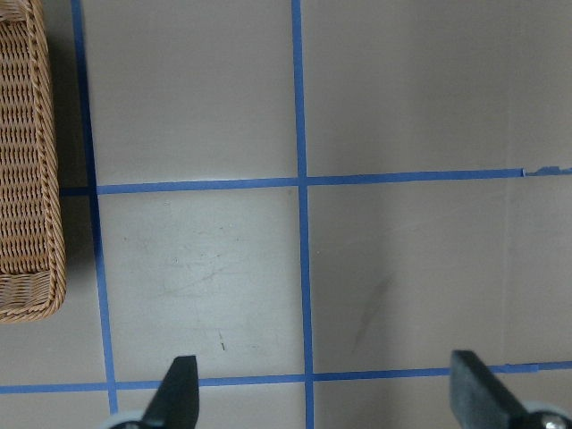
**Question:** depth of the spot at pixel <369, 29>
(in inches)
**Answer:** 17.8 inches, roughly.

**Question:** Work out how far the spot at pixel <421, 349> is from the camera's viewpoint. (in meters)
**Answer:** Roughly 0.497 meters from the viewpoint.

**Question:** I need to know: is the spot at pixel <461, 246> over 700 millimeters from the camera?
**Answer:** no

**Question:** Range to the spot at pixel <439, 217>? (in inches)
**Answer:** Its depth is about 18.8 inches.

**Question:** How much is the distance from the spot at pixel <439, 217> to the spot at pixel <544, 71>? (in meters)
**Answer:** It's about 0.199 meters.

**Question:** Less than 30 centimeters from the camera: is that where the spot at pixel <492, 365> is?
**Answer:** no

